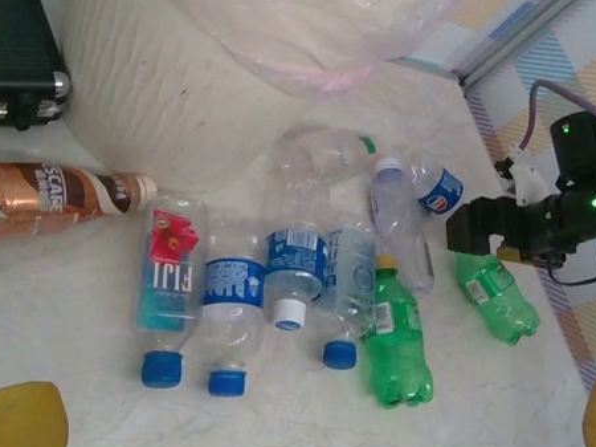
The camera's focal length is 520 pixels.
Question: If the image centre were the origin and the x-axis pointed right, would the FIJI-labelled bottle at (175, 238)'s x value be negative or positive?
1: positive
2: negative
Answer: 2

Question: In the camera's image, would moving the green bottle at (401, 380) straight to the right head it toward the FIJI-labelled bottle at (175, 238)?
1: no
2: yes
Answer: 1

